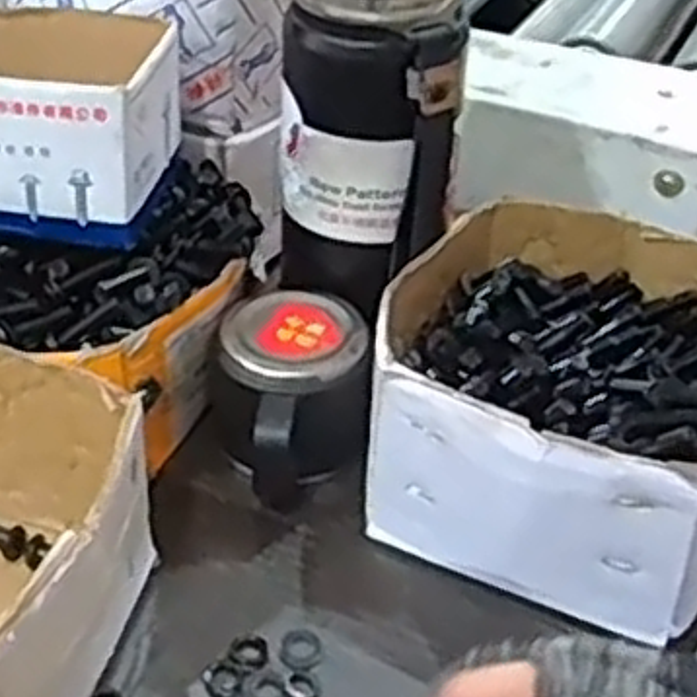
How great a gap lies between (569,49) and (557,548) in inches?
15.00

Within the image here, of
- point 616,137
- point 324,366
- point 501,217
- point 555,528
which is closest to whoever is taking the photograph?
point 555,528

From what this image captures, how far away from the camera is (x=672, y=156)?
0.634 m

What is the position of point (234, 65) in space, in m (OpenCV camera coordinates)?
(-0.053, -0.131, 0.544)

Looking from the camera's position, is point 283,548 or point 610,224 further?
point 610,224

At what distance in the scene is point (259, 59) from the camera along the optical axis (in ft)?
1.803

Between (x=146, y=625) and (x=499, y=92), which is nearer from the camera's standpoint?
(x=146, y=625)

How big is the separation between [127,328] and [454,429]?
0.135m

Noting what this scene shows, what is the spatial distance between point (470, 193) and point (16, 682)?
16.54 inches

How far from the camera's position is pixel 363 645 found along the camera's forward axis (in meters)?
0.443

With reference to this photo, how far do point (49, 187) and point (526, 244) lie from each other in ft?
0.703

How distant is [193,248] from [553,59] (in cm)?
30.6

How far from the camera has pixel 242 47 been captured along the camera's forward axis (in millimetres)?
543

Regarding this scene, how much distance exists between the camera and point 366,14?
0.454 m

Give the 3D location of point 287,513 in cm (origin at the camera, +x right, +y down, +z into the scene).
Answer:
(-2.5, 6.5, 49.3)

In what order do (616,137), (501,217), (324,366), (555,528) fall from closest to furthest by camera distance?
(555,528) → (324,366) → (501,217) → (616,137)

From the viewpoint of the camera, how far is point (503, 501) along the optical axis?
1.432 feet

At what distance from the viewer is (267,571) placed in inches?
18.43

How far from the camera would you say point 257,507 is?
49.2 centimetres

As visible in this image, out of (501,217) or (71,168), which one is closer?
(71,168)

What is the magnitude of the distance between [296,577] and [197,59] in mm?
234

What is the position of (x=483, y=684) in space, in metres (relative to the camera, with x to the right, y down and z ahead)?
(0.039, 0.096, 0.368)

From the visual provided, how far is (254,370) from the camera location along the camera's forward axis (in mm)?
477
